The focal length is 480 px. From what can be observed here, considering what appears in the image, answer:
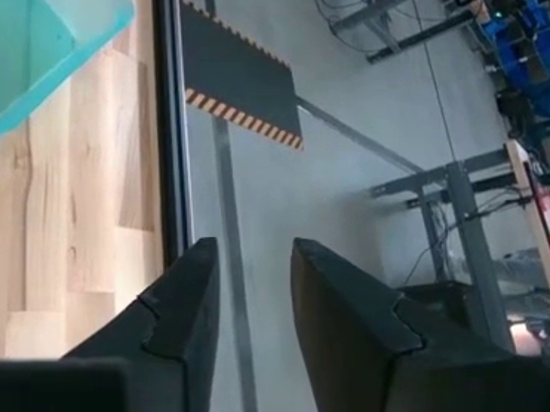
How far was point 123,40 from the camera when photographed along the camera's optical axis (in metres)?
0.449

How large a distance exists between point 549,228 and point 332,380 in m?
2.603

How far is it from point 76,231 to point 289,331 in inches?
72.00

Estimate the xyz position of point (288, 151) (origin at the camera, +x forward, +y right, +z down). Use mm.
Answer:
(2489, 60, -279)

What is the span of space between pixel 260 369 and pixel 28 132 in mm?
1683

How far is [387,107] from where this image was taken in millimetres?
3918

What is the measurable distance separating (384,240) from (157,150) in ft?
9.230

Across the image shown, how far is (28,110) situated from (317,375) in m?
0.260

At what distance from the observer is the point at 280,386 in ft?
6.417

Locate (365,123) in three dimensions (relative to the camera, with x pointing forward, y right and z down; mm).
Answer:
(3466, 622, -583)

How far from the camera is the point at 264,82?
2452 mm

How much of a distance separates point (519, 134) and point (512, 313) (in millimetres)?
3410

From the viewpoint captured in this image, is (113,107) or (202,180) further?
(202,180)

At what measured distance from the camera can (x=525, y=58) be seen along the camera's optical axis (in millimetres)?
4978

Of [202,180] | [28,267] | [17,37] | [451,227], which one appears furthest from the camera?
[451,227]

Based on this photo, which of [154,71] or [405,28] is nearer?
[154,71]

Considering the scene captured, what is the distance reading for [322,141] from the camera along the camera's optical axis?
2.843m

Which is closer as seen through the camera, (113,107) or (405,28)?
(113,107)

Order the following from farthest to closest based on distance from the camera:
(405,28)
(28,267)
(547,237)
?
(405,28)
(547,237)
(28,267)

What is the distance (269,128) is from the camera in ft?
7.774

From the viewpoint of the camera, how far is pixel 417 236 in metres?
3.573

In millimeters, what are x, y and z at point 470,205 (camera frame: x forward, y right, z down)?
(2773, 1055, -9)

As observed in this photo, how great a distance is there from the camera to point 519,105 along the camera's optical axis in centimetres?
540.3
